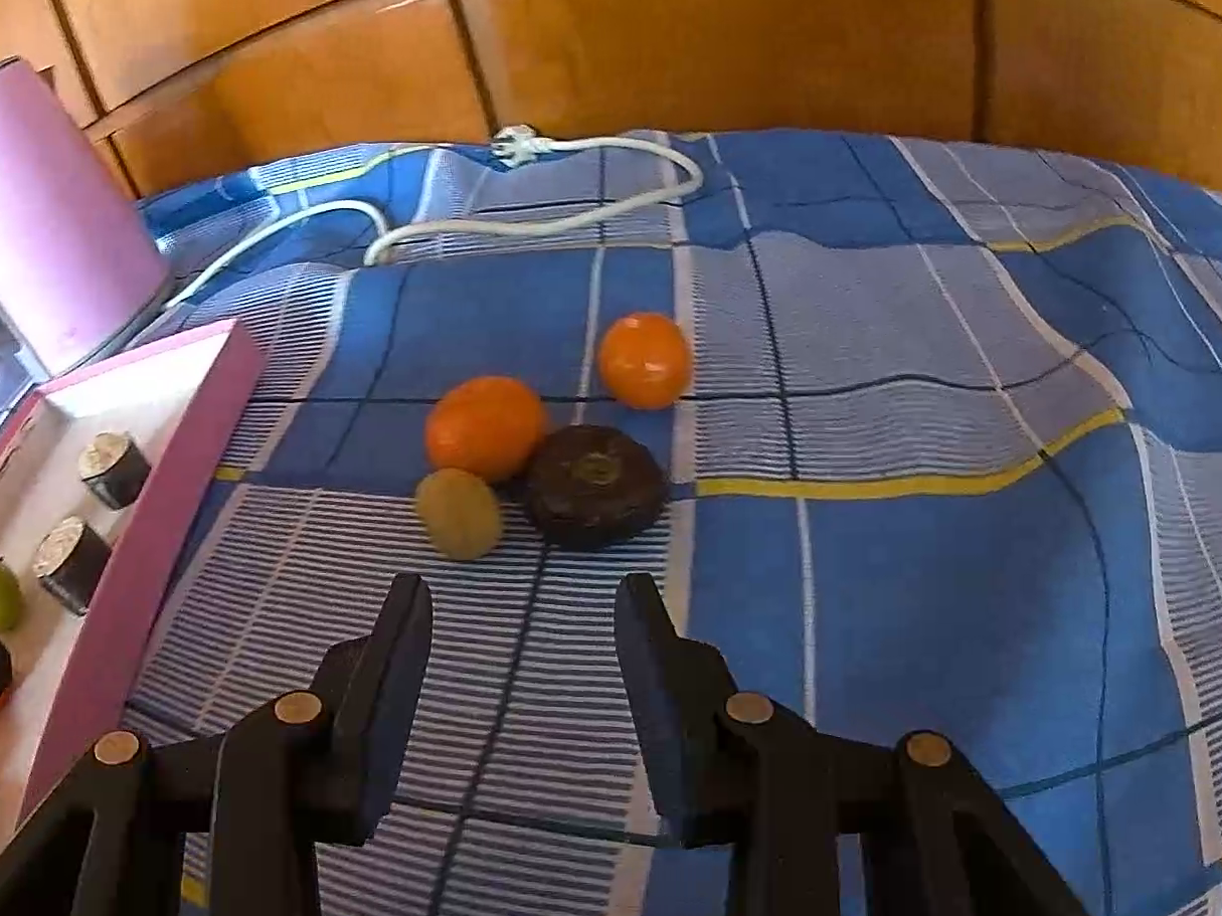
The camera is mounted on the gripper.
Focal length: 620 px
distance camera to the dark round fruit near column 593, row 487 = 18.2 cm
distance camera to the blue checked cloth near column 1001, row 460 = 16.7 cm
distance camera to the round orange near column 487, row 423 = 20.0 cm
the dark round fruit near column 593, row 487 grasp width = 4.3 cm
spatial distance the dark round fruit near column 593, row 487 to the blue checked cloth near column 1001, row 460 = 14.6 cm
